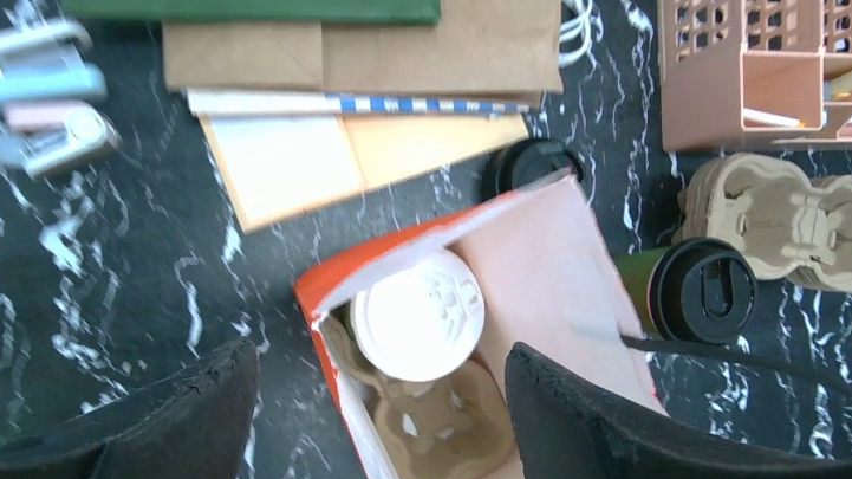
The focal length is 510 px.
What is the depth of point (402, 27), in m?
0.396
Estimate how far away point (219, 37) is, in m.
0.372
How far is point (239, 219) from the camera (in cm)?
41.3
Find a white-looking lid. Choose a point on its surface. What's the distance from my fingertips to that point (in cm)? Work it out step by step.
Where the fingertips would meet: pixel (379, 349), depth ≈ 14.9 cm
White-looking lid: pixel (416, 316), depth ≈ 32.2 cm
Ahead = object depth - fingertip depth = 32.2 - 14.9 = 17.3 cm
Right of the fingertips ≈ 2.0 cm
Down from the fingertips ≈ 0.0 cm
Straight-line distance = sqrt(ahead^2 + right^2 + down^2) = sqrt(17.3^2 + 2.0^2 + 0.0^2) = 17.4 cm
